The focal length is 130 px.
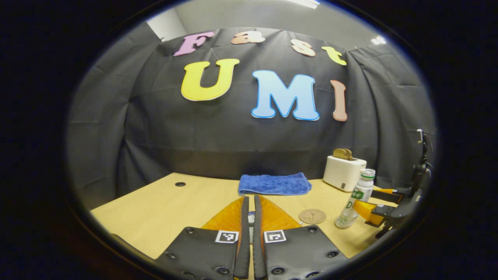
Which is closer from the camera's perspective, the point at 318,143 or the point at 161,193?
the point at 161,193

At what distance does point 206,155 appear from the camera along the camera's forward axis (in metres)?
0.657

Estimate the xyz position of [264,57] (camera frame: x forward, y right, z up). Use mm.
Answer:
(638, 98, 651)

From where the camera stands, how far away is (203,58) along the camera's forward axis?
0.621m

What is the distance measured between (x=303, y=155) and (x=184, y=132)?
2.264 feet

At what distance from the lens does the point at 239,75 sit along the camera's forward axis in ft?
2.096

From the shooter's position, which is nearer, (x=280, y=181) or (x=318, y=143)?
(x=280, y=181)

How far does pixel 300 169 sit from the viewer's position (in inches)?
26.35

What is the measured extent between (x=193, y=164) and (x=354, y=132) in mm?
1089

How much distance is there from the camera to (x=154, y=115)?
1.914ft

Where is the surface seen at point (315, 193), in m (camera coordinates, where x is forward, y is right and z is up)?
(0.490, 0.313, -0.270)

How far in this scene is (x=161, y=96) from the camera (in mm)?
580

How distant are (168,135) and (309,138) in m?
0.817

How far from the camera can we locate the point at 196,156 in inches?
25.86

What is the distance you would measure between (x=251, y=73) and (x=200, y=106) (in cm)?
38.3

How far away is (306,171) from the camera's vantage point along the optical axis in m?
0.670

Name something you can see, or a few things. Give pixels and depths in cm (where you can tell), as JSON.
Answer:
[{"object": "lid", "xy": [252, 220]}, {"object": "blue towel", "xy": [275, 184], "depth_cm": 57.9}, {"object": "coaster", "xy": [311, 216], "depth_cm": 31.5}]
